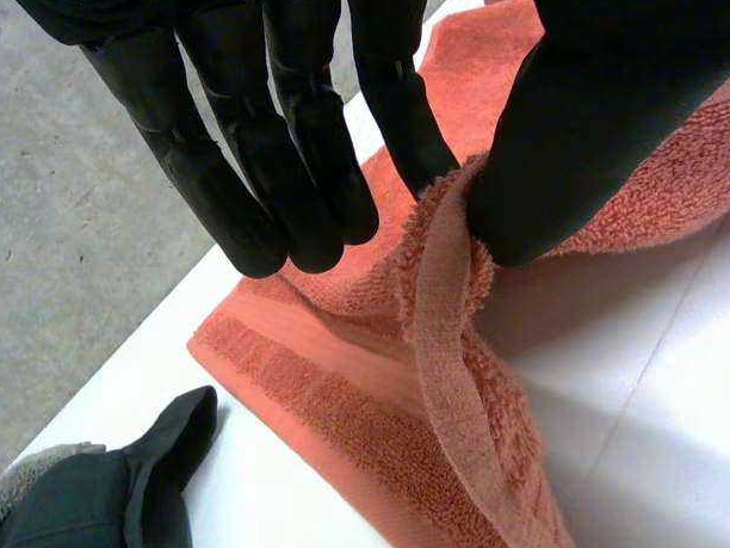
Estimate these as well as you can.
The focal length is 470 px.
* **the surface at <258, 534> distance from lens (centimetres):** 21.4
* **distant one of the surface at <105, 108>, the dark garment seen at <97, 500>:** surface at <105, 108>
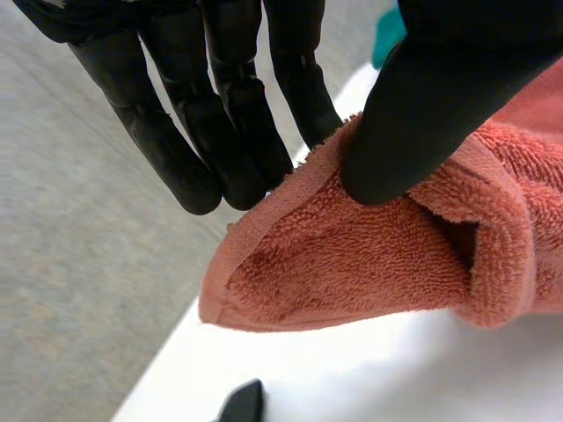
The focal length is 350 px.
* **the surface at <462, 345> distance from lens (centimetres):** 24.0
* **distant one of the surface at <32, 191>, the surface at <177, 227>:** surface at <177, 227>
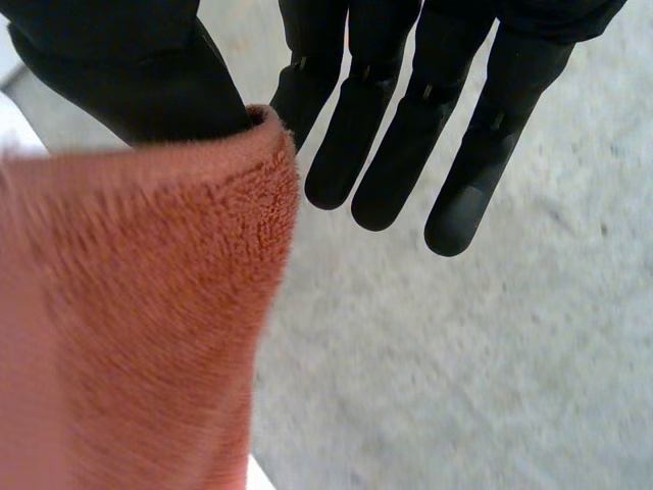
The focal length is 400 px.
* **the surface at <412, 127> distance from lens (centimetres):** 13.0
